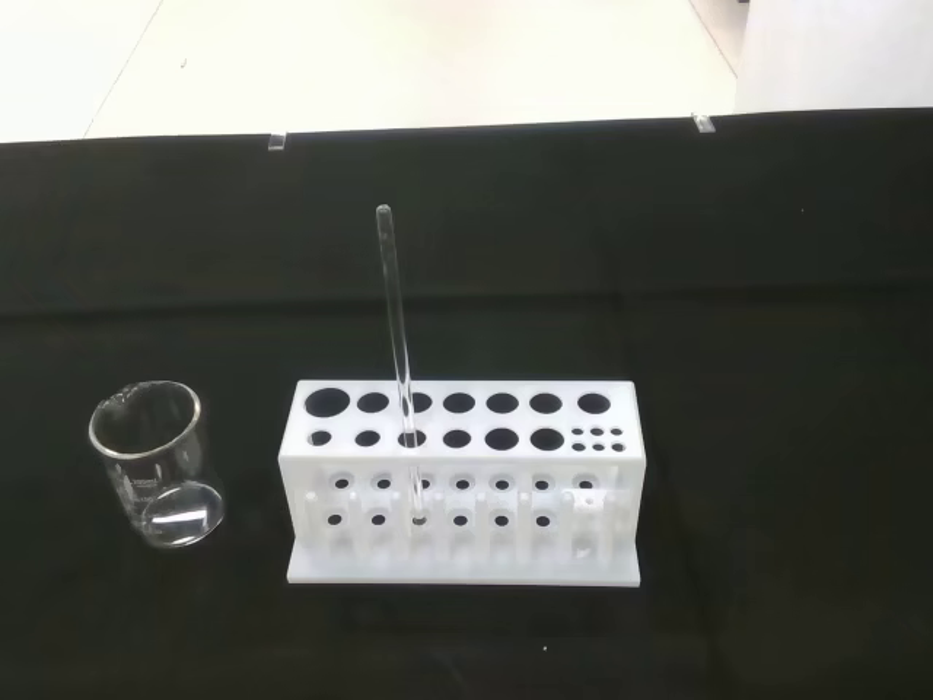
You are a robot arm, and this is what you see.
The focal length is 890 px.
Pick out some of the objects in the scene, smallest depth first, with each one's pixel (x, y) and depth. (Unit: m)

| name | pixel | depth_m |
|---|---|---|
| white test tube rack | [506, 481] | 0.586 |
| glass beaker | [149, 436] | 0.604 |

